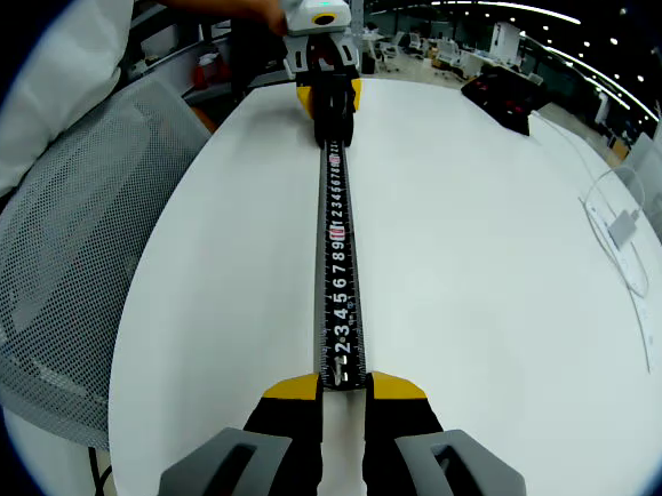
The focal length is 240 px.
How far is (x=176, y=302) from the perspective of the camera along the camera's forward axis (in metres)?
0.157

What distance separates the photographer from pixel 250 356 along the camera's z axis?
13.5 centimetres

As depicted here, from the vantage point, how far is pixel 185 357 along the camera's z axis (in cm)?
13.2

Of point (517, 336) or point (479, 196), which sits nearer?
point (517, 336)

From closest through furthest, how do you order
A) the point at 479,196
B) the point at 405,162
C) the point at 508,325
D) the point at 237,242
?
the point at 508,325 < the point at 237,242 < the point at 479,196 < the point at 405,162

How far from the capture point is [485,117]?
0.366 m

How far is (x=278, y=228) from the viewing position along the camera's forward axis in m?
0.196

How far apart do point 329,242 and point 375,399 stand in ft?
0.371

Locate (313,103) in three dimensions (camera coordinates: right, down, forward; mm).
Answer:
(-23, -172, 251)

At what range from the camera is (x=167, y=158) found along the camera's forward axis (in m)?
0.265

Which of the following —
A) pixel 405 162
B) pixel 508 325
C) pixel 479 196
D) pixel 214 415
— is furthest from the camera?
pixel 405 162

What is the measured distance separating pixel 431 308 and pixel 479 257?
0.220 feet

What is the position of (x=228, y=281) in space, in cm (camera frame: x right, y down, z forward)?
(-7.7, 2.5, 16.7)

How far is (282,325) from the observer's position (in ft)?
0.484

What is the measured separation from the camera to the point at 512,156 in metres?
0.277

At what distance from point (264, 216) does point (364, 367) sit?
147 millimetres

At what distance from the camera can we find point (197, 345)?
0.453 ft

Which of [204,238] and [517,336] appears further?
[204,238]

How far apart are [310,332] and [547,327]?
18.9cm

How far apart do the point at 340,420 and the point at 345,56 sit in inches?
14.85

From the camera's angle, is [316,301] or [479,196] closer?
[316,301]

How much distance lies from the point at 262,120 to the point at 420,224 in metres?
0.301

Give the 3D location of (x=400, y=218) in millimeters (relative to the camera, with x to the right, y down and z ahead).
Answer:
(59, -25, 198)
